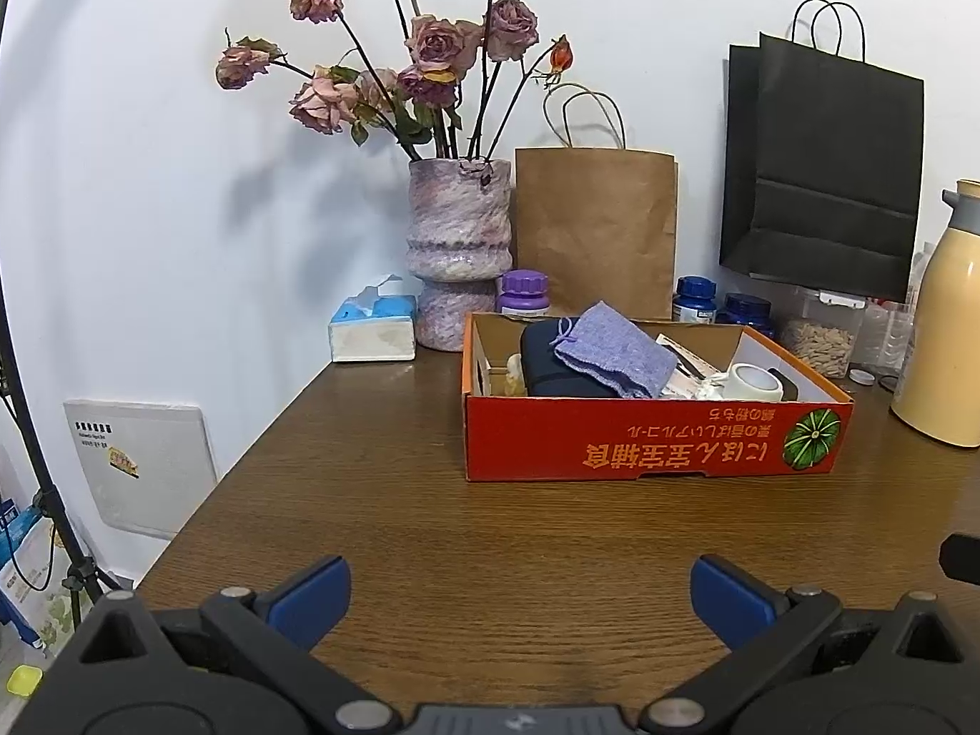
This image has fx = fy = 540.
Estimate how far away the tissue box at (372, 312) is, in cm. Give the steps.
Physical span ~ 9.3 cm
Edges: (372, 285), (372, 362)
Span in the image = 362 - 285 = 77 px
Distance = focal length * physical span / span in the image = 540 * 9.3 / 77 = 65.2 cm
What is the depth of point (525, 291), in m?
0.61
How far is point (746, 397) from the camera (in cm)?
44.4
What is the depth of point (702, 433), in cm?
38.8
